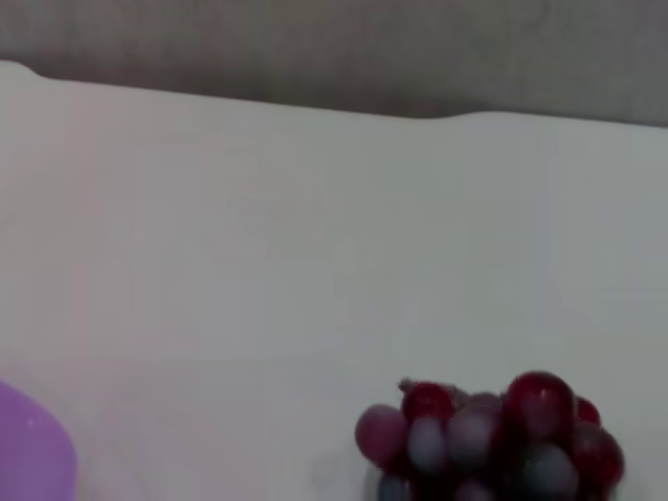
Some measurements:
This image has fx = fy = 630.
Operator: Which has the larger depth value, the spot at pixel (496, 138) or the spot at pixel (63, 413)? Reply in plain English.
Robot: The spot at pixel (496, 138) sits farther back.
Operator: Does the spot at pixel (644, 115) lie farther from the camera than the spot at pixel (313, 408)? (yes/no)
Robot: yes
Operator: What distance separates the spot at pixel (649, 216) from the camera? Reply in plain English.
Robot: It's 14.7 inches away.
